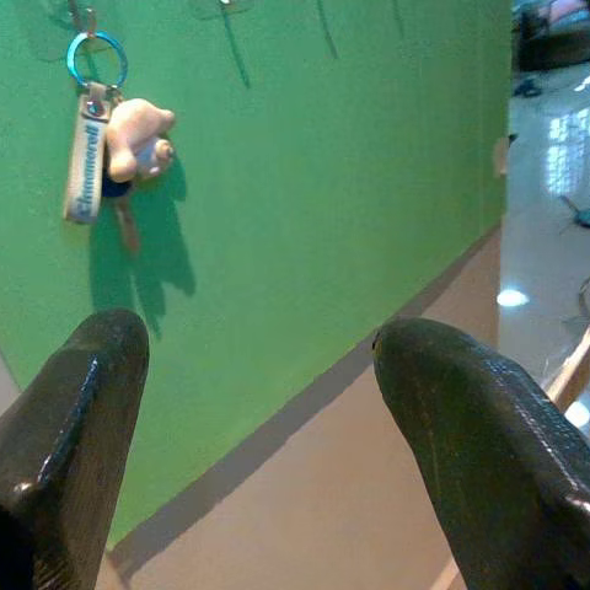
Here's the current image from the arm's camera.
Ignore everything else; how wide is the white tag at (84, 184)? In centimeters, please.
approximately 1.4 cm

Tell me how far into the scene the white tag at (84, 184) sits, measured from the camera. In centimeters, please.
approximately 23.5 cm

